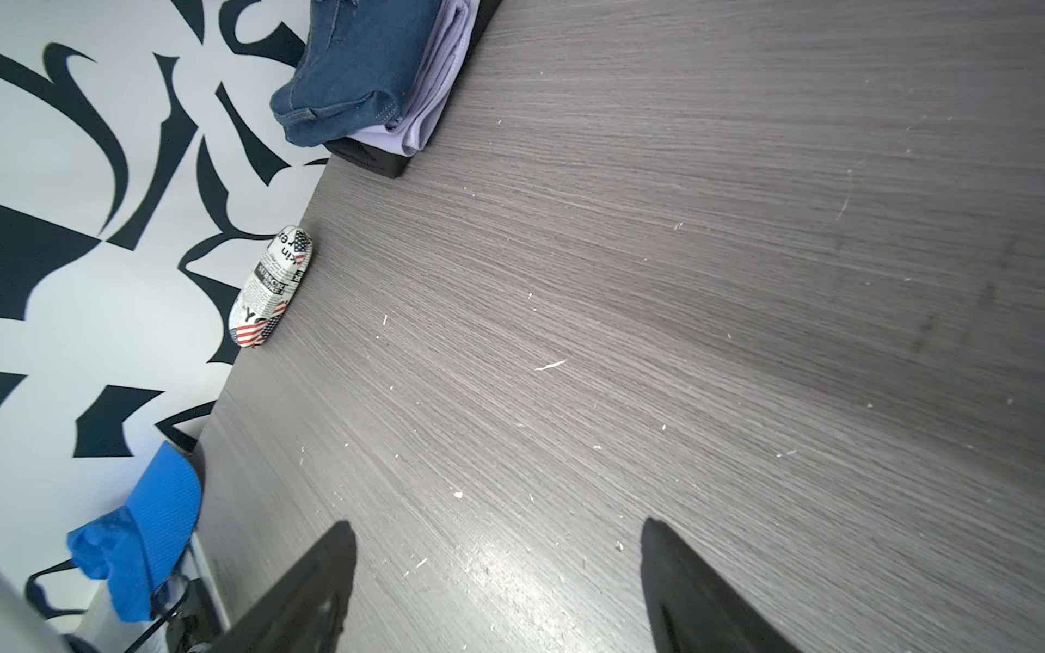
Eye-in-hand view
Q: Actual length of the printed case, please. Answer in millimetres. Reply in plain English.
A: Physically, the printed case is about 158 millimeters in length.
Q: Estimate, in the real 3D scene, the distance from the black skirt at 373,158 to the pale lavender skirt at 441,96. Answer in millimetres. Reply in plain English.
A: Taking depth into account, the black skirt at 373,158 and the pale lavender skirt at 441,96 are 102 millimeters apart.
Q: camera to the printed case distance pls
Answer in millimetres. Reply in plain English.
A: Relative to the camera, the printed case sits at a depth of 441 millimeters.
